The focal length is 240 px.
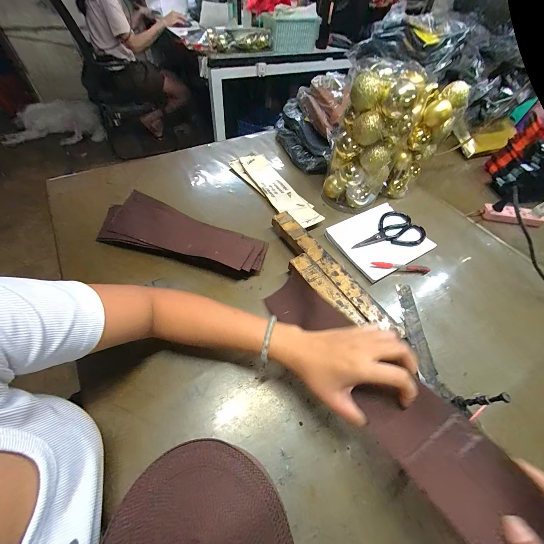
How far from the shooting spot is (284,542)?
0.686 feet

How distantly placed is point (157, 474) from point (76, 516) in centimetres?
6.5

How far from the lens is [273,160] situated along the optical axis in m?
0.764

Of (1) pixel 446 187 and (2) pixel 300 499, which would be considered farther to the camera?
(1) pixel 446 187

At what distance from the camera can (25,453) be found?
0.177m

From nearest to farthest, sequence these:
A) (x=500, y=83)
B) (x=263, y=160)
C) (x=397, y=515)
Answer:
(x=397, y=515)
(x=263, y=160)
(x=500, y=83)

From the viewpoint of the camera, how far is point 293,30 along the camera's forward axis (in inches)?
46.42

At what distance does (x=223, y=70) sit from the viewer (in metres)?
1.188

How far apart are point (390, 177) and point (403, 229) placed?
0.479ft

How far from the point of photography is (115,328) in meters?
0.279

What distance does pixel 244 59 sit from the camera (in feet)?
3.848

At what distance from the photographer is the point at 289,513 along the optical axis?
10.96 inches

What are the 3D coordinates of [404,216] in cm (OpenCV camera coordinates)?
(30.9, -12.9, 57.4)

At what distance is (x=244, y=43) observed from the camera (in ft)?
3.730

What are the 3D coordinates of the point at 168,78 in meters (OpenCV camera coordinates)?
(-0.806, -1.499, 1.888)

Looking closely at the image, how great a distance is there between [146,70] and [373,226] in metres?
2.369

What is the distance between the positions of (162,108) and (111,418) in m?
2.584

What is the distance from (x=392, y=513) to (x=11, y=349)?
0.421m

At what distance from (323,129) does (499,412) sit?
0.657 metres

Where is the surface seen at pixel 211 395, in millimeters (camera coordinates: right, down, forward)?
(-86, 175, 341)

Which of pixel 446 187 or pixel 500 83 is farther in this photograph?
pixel 446 187

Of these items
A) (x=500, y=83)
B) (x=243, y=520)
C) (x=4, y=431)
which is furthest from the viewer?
(x=500, y=83)

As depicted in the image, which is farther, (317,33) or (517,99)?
(317,33)
